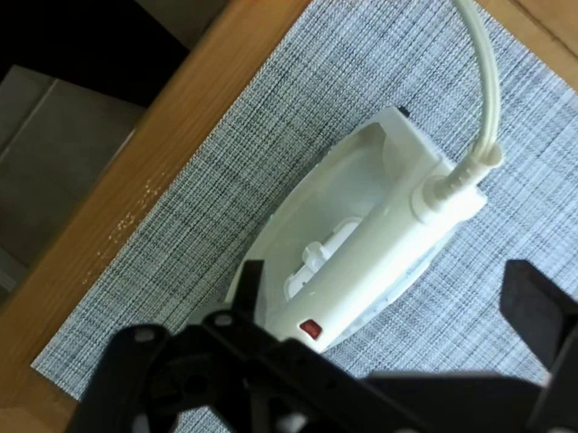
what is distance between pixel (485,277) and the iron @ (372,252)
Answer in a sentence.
The distance is about 6.5in.

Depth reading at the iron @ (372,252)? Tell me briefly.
Roughly 8.6in.

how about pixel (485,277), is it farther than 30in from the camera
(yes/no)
No.

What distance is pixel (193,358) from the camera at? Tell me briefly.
Around 4.4in.

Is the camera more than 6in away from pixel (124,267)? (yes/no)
Yes.

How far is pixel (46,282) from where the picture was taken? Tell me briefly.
About 14.0in from the camera.

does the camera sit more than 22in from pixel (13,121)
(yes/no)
Yes.

